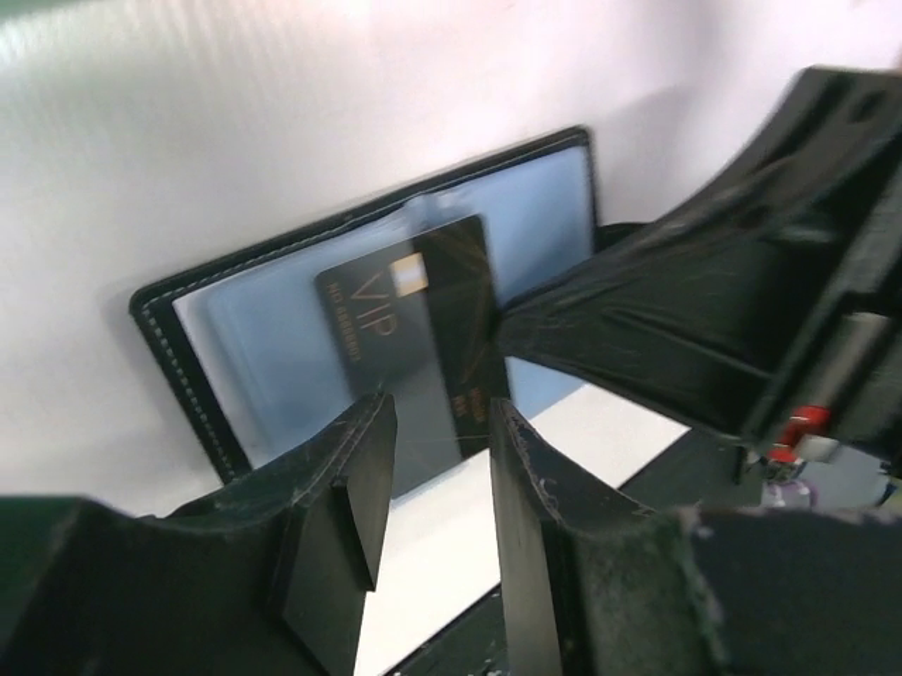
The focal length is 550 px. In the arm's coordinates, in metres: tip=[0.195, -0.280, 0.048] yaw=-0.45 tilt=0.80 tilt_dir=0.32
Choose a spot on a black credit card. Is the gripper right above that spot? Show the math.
Black credit card: at (416, 333)
Where the gripper would land: (391, 370)
Error right in the image ≈ 0.008 m
Error up in the image ≈ 0.011 m
Image right, in the arm's axes = (cos(yaw), sin(yaw)) = (cos(-0.45), sin(-0.45)) = (0.900, -0.435)
Image up, in the arm's axes = (-sin(yaw), cos(yaw)) = (0.435, 0.900)
Move = error right × image right + error up × image up = 0.008 × (0.900, -0.435) + 0.011 × (0.435, 0.900) = (0.012, 0.006) m
New position = tip + move = (0.195, -0.280) + (0.012, 0.006) = (0.207, -0.274) m
Distance to move = √(0.012² + 0.006²) = 0.013 m
Lined up (within 0.02 m)? 0.013 < 0.02, so yes
